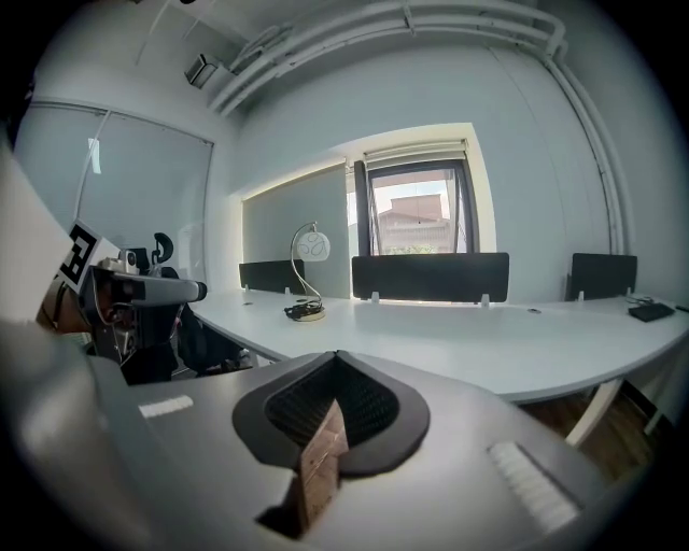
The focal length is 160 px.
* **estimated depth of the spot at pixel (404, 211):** 1.07 metres
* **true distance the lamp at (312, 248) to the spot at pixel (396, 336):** 0.41 metres
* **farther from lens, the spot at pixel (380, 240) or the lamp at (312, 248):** The spot at pixel (380, 240)
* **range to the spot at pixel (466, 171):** 0.81 metres
